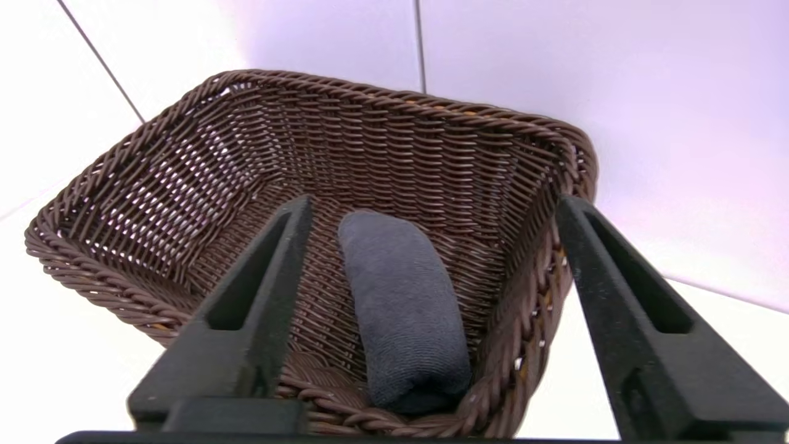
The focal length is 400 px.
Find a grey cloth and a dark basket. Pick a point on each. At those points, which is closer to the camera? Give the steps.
Grey cloth: at (398, 278), depth ≈ 22.4 cm
Dark basket: at (272, 136), depth ≈ 34.6 cm
Compare the depths: 22.4 < 34.6
Answer: grey cloth
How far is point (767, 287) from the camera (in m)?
0.241
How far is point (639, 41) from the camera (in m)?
0.185
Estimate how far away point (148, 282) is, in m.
0.250
